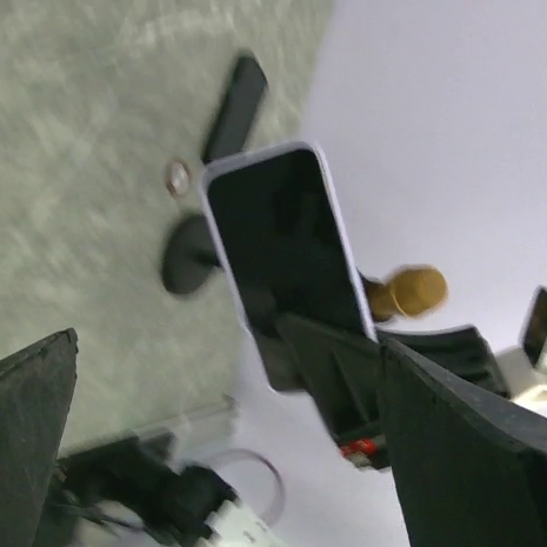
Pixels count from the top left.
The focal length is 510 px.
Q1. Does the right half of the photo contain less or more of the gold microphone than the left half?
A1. More

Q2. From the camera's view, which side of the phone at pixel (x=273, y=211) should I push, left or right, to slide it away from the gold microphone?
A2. Right

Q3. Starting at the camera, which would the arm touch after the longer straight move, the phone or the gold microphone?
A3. The gold microphone

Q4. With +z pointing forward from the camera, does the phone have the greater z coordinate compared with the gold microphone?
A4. No

